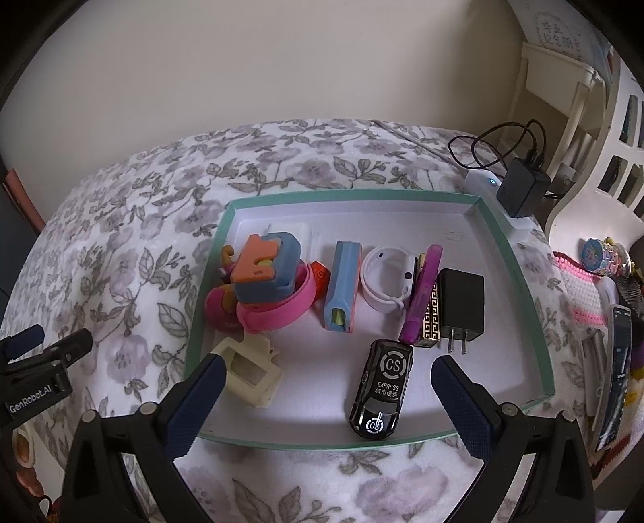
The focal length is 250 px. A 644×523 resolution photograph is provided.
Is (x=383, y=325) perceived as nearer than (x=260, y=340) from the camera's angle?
No

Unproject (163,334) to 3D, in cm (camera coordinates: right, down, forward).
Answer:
(-16.0, 5.0, 20.2)

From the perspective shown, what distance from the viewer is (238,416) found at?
16.2 centimetres

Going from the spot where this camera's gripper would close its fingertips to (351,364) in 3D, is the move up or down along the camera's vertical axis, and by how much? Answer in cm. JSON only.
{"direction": "down", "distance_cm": 2.5}

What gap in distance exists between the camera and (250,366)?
0.164m

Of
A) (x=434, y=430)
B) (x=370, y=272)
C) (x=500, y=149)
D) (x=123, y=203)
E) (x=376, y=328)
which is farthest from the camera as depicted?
(x=500, y=149)

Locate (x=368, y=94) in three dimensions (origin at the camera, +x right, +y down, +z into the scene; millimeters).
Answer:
(85, -383, 390)

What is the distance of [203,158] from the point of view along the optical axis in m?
0.373

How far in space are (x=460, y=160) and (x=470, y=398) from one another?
1.332 feet

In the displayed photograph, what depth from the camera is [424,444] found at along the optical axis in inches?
5.72

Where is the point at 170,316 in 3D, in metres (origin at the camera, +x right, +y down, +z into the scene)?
(-0.157, 0.033, 0.212)

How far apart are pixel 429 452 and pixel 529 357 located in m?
0.125

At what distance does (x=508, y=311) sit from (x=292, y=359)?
0.678ft

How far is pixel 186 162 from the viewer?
1.230 ft

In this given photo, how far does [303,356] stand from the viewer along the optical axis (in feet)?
0.610

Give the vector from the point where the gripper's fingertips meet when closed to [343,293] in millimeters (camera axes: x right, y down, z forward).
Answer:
(10, -29, 39)

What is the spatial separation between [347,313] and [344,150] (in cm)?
29.1

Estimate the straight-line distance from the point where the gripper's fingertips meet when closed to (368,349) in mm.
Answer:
67

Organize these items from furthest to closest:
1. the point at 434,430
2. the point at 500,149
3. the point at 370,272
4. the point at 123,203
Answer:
1. the point at 500,149
2. the point at 123,203
3. the point at 370,272
4. the point at 434,430

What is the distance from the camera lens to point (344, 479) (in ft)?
0.445

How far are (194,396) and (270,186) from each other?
0.906 feet

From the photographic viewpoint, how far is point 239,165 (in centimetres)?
34.0

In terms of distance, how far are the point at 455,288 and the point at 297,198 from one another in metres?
0.179

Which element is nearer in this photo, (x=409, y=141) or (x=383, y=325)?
(x=383, y=325)

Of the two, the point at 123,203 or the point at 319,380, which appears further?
the point at 123,203

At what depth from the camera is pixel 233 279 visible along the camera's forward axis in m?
0.141

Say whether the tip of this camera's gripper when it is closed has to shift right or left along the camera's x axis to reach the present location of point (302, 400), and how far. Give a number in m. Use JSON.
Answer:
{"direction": "left", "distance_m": 0.019}
